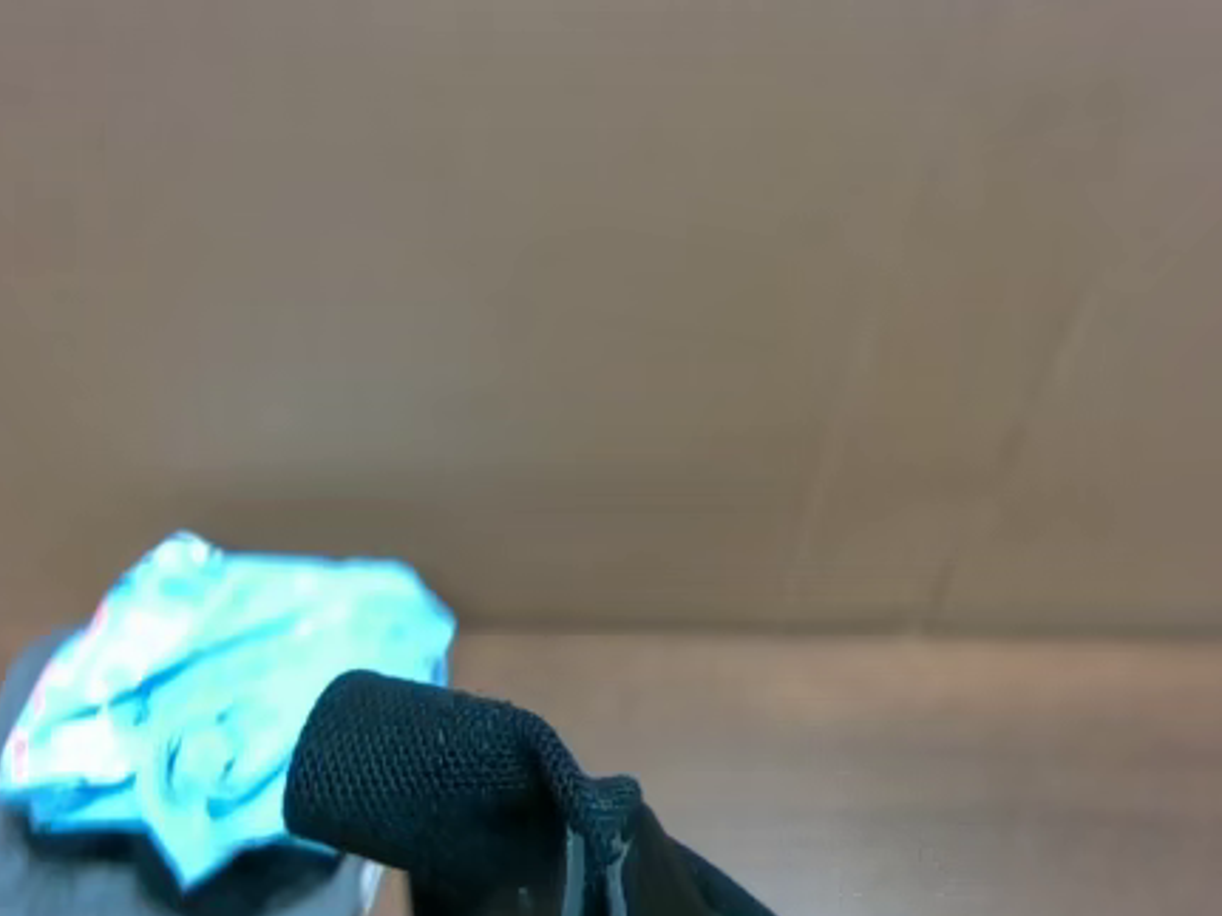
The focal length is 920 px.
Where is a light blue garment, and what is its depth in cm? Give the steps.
Pixel: (177, 693)
Edges: (101, 829), (343, 563)
Span in pixels = sqrt((343 - 101)**2 + (829 - 563)**2) = 360 px
True span ~ 20.7 cm
Distance from the camera = focal length * true span / span in pixels = 920 * 20.7 / 360 = 52.9 cm
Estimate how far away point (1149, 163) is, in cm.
51.1
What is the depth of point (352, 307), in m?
0.557
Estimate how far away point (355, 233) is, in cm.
52.2
